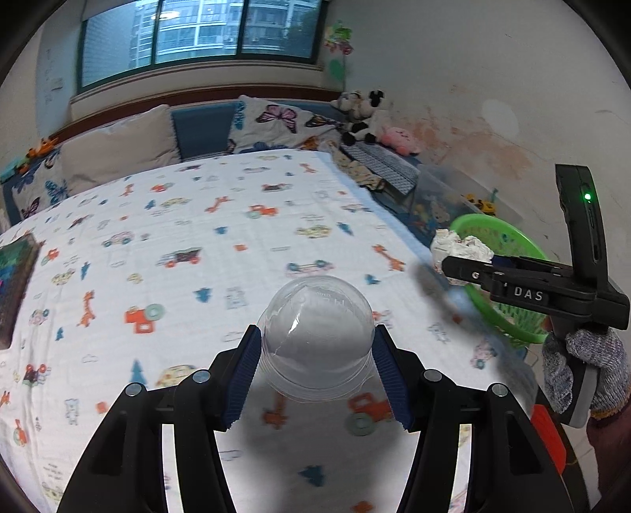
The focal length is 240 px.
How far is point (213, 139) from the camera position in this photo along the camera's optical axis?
3.249 ft

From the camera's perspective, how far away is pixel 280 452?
13.5cm

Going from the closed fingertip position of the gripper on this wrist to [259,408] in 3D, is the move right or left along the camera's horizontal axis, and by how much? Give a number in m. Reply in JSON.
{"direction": "left", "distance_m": 0.041}

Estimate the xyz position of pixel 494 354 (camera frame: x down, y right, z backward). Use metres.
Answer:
(0.099, 0.208, -0.210)

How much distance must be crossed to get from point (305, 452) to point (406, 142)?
50.75 inches

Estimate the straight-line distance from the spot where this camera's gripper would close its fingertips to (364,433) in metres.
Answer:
0.10

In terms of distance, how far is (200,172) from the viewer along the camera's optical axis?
1.358 feet

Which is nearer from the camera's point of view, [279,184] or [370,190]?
[279,184]

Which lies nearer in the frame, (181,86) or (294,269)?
(294,269)

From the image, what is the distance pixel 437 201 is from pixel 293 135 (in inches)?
28.83

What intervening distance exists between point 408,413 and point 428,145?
4.290ft

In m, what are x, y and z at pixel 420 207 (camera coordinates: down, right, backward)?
(-0.246, 0.427, -0.890)

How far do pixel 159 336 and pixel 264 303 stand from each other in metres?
0.11

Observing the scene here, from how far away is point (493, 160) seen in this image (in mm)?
748

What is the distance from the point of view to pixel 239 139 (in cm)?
98.9

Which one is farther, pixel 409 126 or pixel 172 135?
pixel 409 126

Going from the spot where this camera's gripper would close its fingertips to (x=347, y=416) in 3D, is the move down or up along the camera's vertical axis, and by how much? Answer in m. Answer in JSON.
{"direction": "down", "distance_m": 0.079}

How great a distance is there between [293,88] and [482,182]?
4.109 ft

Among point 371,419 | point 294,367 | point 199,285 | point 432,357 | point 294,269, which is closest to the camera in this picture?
point 294,367

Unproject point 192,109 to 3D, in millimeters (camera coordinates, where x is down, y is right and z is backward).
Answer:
(-762, -585, -868)

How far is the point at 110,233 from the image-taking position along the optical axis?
0.862 ft

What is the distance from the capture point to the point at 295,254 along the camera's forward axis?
0.28 metres

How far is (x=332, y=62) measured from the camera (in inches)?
47.49

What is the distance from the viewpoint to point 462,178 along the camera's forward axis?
0.91 meters

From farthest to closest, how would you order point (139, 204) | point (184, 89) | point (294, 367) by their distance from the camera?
point (184, 89)
point (139, 204)
point (294, 367)

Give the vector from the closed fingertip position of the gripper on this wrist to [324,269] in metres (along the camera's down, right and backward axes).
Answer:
(-0.034, 0.011, -0.141)

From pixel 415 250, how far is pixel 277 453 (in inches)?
11.65
